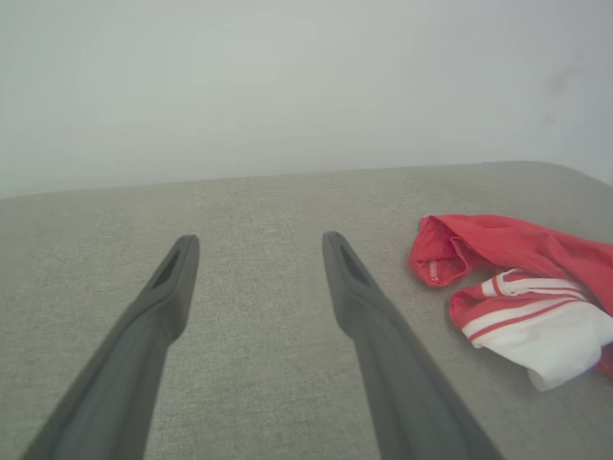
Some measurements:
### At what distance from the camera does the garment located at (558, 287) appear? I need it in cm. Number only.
26.1

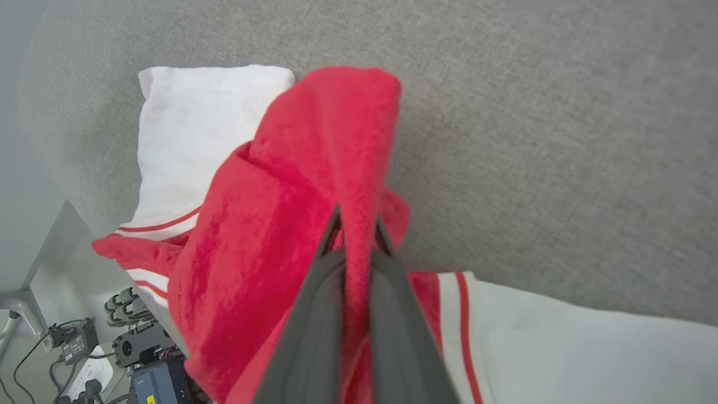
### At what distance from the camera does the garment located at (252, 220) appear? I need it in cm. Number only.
13.8

